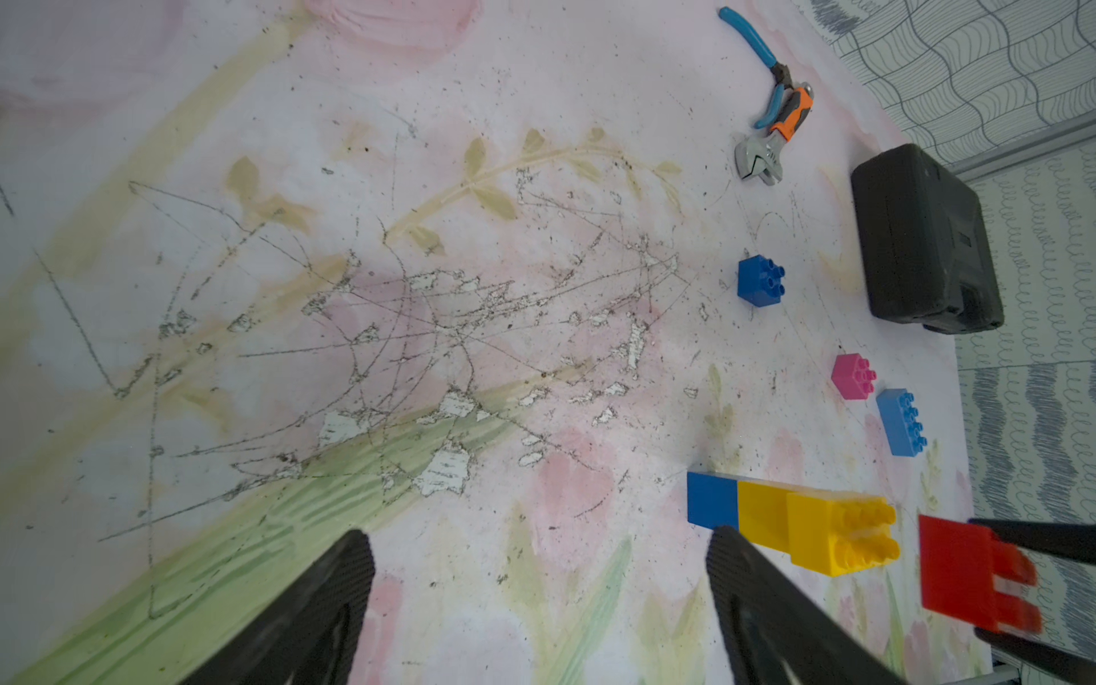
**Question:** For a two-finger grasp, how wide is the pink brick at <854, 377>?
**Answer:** 4.3cm

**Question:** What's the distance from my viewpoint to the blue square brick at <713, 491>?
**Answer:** 25.3cm

